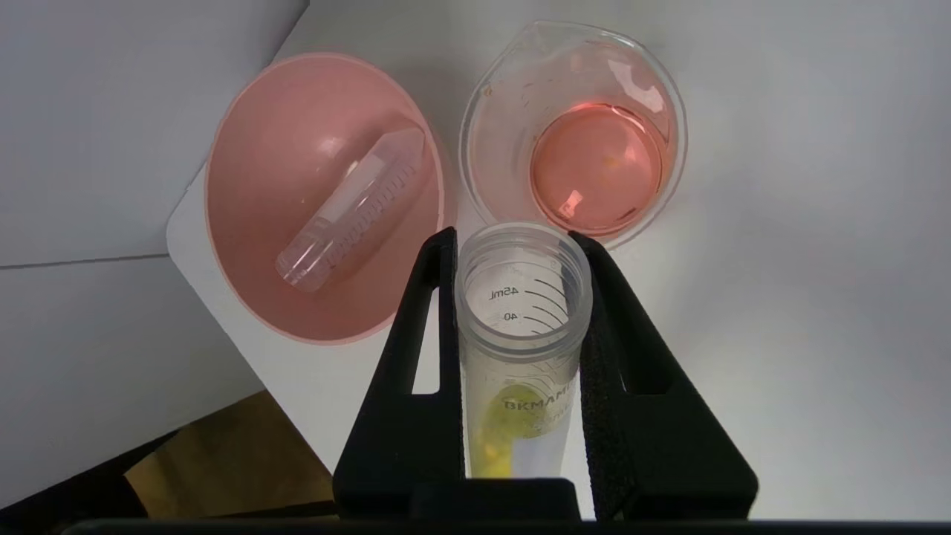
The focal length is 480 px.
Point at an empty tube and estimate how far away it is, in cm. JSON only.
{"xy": [354, 208], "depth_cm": 28.3}
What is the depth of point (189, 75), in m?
0.303
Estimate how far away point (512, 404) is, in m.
0.110
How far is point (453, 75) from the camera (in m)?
0.292
